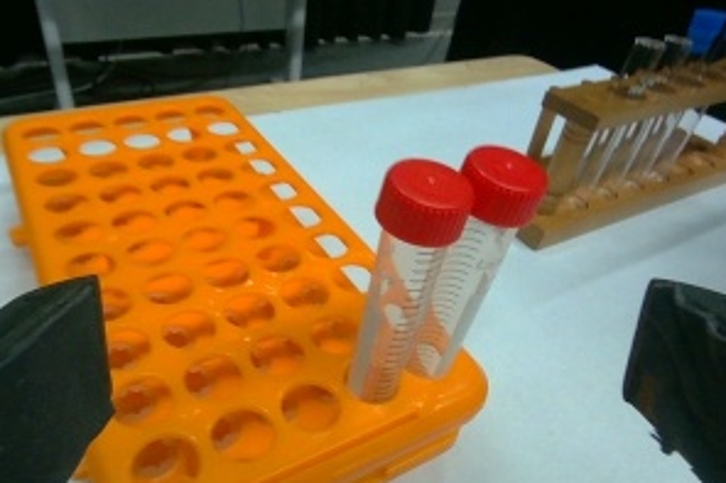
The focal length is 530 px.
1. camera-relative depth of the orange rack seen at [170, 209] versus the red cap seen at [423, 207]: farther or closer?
farther
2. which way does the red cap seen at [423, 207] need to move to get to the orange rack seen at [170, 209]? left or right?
left
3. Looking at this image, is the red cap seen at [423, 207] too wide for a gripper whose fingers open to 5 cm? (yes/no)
no
